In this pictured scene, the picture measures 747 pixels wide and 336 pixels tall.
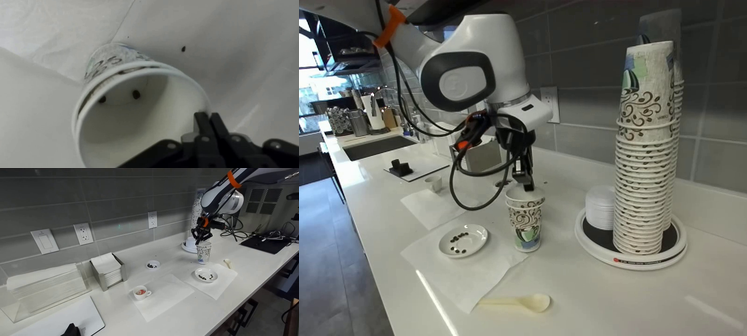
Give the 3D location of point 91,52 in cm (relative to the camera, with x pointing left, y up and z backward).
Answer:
(6.0, 3.2, -25.8)

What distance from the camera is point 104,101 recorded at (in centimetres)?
26.5

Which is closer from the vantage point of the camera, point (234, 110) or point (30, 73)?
point (30, 73)

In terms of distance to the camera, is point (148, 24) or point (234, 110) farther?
point (234, 110)

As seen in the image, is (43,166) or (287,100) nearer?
(43,166)

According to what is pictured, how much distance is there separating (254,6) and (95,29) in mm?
176

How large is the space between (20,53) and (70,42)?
0.159 feet

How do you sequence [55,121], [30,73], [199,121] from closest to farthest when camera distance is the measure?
[199,121]
[30,73]
[55,121]

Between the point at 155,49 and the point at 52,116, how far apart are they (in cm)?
13.6

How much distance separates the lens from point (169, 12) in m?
0.258

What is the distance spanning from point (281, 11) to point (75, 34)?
0.757 ft

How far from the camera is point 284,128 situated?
0.339 m

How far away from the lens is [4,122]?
0.268 m

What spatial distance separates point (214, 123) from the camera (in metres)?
0.144

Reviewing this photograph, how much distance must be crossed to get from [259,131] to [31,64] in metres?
0.300

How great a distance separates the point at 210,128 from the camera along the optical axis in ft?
0.457

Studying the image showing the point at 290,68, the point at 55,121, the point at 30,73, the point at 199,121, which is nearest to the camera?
the point at 199,121

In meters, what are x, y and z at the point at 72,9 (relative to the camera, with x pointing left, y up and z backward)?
(0.073, 0.071, -0.241)

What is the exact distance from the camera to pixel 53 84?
10.36 inches

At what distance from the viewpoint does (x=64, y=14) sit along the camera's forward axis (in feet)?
0.791

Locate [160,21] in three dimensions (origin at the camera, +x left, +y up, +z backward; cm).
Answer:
(-1.2, 6.6, -25.9)

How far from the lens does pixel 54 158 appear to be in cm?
29.3

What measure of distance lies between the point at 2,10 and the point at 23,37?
0.027m
